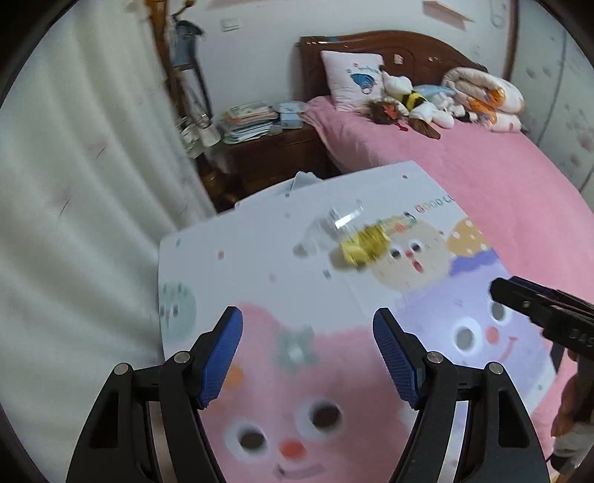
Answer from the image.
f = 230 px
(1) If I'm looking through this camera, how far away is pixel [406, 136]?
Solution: 89.3 cm
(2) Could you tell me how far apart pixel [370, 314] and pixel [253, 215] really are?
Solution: 31.3 cm
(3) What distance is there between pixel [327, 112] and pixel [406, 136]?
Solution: 42.5 cm
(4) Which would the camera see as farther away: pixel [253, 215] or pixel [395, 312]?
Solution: pixel [253, 215]
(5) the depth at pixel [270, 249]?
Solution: 43.3 cm
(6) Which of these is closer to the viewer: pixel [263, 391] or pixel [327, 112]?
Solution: pixel [263, 391]
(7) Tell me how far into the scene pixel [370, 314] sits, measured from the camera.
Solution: 35.0 cm
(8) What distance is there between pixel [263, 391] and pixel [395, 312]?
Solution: 24.2 cm
